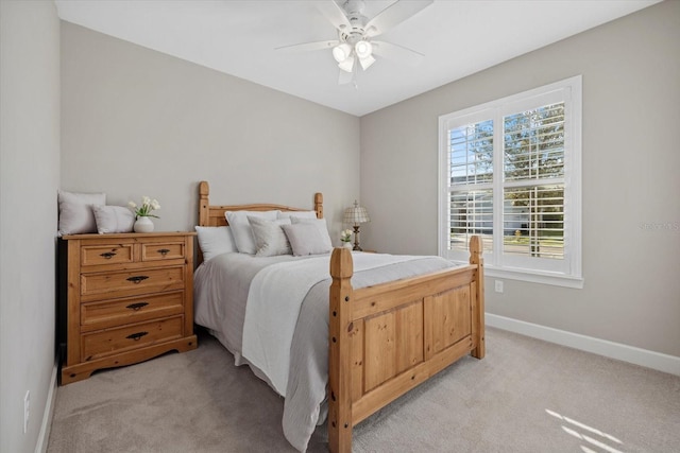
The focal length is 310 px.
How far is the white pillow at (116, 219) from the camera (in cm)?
241.8
